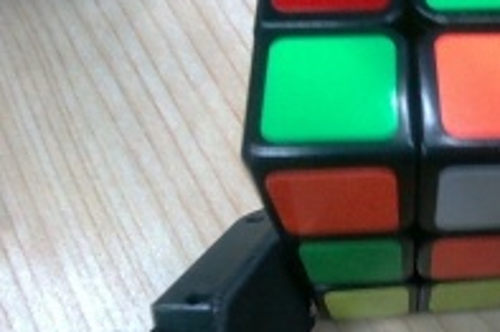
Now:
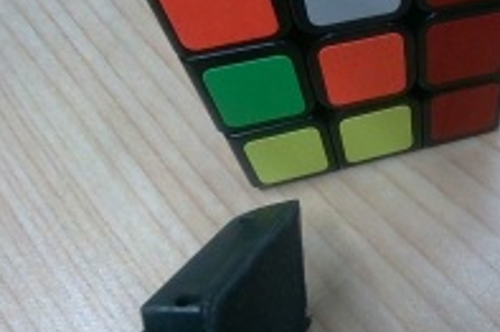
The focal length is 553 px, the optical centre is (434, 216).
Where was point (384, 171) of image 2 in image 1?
[481, 317]
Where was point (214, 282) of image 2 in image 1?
on the gripper
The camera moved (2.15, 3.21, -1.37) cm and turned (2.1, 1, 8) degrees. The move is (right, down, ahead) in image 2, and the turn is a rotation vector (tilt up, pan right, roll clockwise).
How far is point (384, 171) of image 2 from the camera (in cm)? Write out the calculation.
Match in image 1: (481, 317)
Lens distortion: small
Corrected for the turn = (481, 317) rotated by (-2.1, -1, -8) degrees = (487, 331)
Disparity in y = 331 - 171 = 160 px
Pixels from centre = 331 - 216 = 115 px
Depth = (focal length * move down - pixels from centre * move ahead) / disparity = (553 * 3.21 - 115 * (-1.37)) / 160 = (1775.13 - (-157.55)) / 160 = 1932.68 / 160 = 12.1 cm
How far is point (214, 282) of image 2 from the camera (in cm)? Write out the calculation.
Match in image 1: it moves with the camera, so can't triangulate
Estimated depth ≈ 6.1 cm
